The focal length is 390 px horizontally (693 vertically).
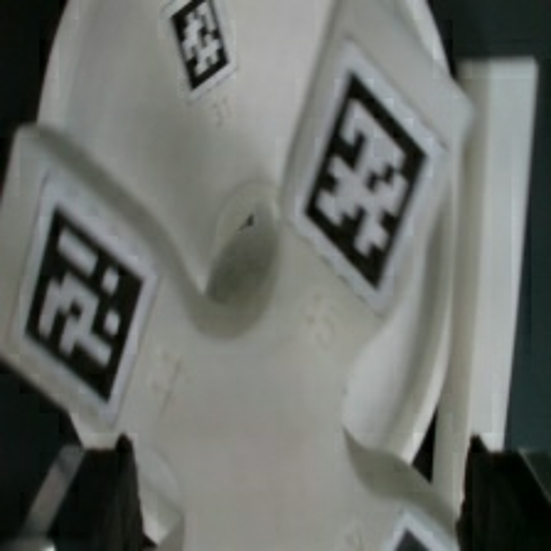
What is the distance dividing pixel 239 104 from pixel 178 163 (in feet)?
0.11

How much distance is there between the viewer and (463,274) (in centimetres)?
19.2

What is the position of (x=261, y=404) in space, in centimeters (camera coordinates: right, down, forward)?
(-0.4, 1.8, 9.4)

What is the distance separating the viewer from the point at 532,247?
0.21m

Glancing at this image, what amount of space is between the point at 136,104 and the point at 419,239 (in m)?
0.14

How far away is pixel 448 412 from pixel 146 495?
0.17m

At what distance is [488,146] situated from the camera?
0.18 meters

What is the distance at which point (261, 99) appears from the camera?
0.19m

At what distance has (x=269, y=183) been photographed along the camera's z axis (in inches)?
7.73

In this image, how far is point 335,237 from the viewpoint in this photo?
0.09 meters

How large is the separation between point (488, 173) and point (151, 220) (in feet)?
0.50

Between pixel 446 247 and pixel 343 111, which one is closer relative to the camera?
pixel 343 111

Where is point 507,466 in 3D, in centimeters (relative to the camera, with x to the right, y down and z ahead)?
(4.3, 2.0, 7.3)

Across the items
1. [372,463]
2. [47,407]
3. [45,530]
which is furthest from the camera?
[47,407]

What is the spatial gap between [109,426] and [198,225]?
11.1 centimetres

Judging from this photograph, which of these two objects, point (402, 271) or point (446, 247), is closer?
point (402, 271)

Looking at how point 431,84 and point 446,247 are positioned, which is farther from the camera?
point 446,247

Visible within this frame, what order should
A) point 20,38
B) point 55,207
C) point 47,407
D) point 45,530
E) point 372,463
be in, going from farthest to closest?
point 47,407
point 20,38
point 372,463
point 55,207
point 45,530

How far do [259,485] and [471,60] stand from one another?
165mm

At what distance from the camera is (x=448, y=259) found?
0.20 metres

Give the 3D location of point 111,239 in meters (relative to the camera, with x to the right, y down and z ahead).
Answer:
(-0.037, -0.004, 0.085)

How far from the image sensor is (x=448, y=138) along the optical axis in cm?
8.3

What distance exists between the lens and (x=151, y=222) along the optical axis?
0.09 m
